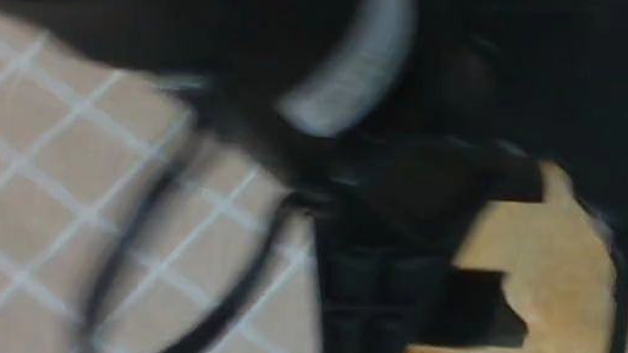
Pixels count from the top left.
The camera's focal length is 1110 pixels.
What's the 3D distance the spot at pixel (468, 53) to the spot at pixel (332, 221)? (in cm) Roughly 5.8cm.
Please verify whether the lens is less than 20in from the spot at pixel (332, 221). Yes.
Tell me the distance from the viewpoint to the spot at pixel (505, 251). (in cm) About 44.8cm from the camera.
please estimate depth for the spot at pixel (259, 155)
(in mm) The depth is 282mm.
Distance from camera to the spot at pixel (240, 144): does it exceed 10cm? Yes.
